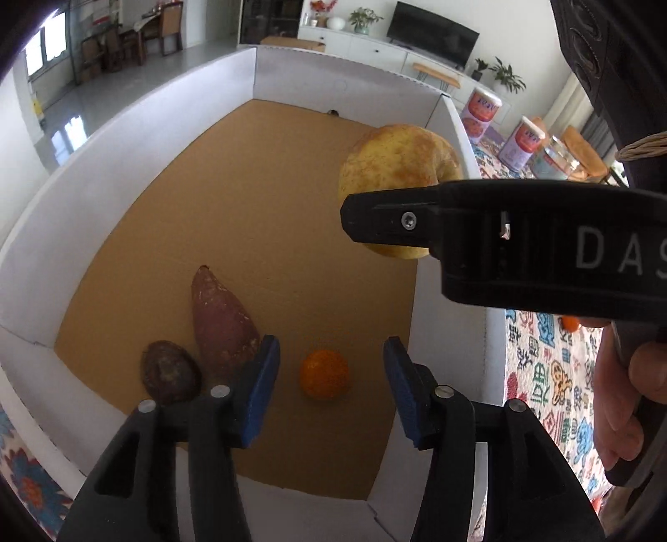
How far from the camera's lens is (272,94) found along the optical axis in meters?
0.327

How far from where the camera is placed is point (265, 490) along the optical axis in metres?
0.117

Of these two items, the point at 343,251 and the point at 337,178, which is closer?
the point at 343,251

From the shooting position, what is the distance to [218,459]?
0.047 metres

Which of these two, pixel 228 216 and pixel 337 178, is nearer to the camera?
pixel 228 216

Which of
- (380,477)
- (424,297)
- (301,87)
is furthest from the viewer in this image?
(301,87)

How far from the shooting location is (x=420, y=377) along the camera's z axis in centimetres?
8.4

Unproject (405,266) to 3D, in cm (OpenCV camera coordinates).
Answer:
(6.7, -0.9, 22.4)

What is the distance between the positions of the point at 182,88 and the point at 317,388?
1.010ft

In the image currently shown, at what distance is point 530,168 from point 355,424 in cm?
64.0

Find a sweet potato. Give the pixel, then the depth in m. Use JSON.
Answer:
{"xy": [223, 317], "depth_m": 0.140}

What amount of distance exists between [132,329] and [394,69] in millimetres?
2865

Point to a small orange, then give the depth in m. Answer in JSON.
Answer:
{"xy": [325, 374], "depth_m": 0.149}

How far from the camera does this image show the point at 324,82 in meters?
0.297

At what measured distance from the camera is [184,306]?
0.168 m

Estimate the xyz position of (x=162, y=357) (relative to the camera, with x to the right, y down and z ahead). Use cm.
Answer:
(-10.2, 4.9, 12.7)

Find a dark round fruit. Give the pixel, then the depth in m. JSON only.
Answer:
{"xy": [169, 371], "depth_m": 0.124}

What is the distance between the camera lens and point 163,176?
0.733 ft

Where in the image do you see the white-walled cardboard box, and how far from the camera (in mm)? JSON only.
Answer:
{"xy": [125, 159], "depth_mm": 162}

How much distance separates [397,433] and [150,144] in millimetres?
329

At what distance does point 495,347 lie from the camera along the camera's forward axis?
0.094 metres
